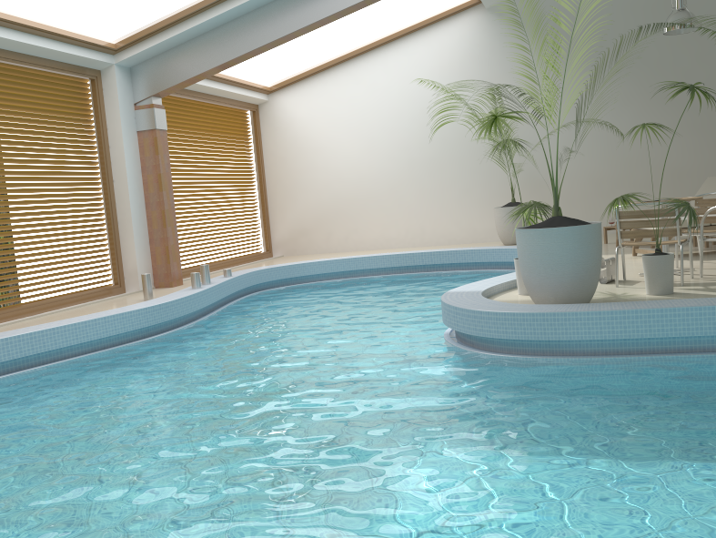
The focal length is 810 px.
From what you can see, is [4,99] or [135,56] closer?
[4,99]

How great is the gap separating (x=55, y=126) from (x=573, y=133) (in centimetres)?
865

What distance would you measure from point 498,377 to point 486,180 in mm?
9798

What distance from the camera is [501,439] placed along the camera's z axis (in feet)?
13.2

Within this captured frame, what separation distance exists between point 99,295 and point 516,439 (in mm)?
7634

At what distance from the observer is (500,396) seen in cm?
485

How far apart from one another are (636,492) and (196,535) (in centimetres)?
174

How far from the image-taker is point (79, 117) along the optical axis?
35.1ft

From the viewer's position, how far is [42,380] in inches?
257

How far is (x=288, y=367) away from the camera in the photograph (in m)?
6.24

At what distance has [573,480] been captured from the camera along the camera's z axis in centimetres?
339

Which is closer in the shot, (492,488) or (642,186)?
(492,488)

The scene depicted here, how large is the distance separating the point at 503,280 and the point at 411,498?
188 inches

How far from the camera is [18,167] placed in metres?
9.42

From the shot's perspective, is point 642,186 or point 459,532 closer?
point 459,532

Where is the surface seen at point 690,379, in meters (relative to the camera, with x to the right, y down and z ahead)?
(1.99, 0.66, 4.90)

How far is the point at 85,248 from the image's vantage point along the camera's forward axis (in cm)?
1060

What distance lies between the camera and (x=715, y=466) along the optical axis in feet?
11.2

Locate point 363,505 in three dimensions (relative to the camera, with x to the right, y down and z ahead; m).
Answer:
(0.02, 0.97, 3.29)

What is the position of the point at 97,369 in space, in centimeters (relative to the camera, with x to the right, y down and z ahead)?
(-223, 86, 684)

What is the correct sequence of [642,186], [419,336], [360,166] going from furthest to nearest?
[360,166]
[642,186]
[419,336]

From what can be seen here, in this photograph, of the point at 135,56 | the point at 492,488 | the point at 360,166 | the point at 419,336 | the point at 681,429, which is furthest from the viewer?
the point at 360,166

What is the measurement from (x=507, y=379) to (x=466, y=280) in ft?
19.6
